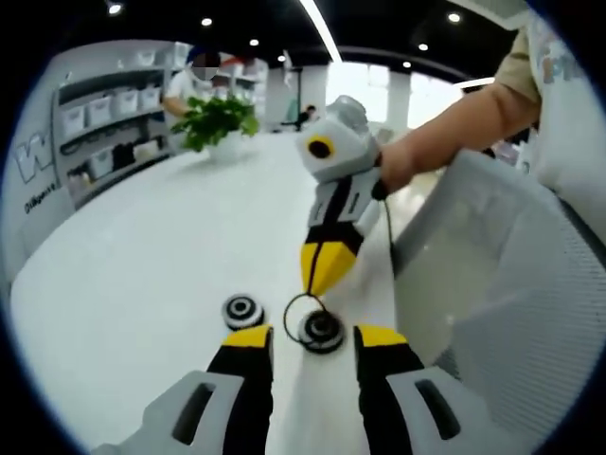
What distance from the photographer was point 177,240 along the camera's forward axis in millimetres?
299

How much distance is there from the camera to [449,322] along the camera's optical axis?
0.168 metres

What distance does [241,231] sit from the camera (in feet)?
1.069

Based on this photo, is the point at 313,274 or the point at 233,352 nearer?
the point at 233,352

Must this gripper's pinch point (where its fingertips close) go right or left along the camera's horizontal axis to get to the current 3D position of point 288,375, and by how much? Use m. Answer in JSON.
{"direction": "left", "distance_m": 0.022}

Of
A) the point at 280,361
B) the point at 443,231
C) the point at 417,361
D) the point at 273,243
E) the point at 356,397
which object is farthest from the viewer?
the point at 273,243

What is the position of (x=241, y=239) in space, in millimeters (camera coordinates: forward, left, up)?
(308, 108, -10)

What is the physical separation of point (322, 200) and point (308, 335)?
0.139 m

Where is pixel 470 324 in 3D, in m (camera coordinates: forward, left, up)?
(0.142, -0.164, -0.094)

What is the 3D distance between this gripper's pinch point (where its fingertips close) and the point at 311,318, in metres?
0.064

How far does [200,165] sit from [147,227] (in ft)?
1.637

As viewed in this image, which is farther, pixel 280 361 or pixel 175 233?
pixel 175 233

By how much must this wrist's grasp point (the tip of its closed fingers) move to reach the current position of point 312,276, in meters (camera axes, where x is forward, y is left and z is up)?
(0.055, 0.001, 0.022)

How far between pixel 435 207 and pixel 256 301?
0.262 metres

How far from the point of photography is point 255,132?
2.402 feet

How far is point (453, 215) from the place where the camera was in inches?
8.57

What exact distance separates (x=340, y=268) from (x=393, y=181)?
0.457ft

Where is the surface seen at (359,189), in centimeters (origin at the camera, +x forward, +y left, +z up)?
(18.5, -4.7, 4.2)

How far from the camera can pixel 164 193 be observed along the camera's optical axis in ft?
1.580

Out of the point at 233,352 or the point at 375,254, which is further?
the point at 375,254

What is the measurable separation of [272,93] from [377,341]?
211.87 inches

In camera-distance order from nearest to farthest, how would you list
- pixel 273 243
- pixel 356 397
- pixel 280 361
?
pixel 356 397, pixel 280 361, pixel 273 243

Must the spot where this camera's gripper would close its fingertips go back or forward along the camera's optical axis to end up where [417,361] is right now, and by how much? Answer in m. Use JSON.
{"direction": "back", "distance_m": 0.053}

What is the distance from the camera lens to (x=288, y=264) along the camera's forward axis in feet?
0.868

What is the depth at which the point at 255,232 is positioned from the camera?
1.066 feet

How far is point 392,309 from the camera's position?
0.673 feet

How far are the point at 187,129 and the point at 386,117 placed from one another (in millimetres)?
4862
